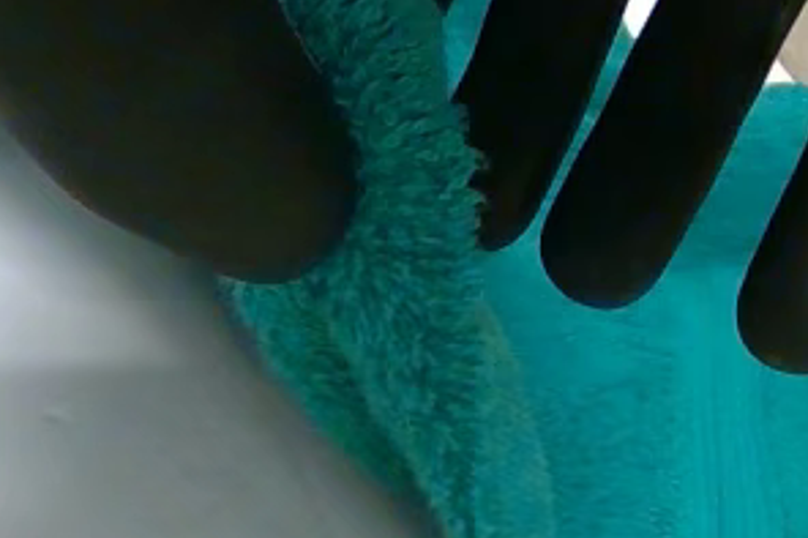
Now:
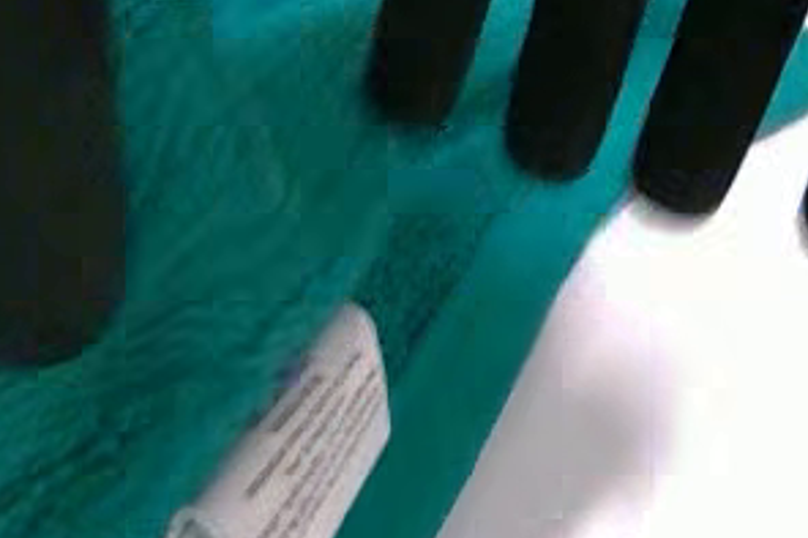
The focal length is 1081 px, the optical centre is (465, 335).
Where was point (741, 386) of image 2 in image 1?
out of view
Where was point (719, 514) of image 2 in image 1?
out of view
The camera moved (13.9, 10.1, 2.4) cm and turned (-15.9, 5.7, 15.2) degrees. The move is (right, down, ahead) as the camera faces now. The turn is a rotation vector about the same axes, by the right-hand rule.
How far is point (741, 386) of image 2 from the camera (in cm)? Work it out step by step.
Match in image 1: out of view, so can't triangulate
Depth ~ 23.8 cm
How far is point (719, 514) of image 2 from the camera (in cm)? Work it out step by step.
Match in image 1: out of view, so can't triangulate
Depth ~ 20.7 cm
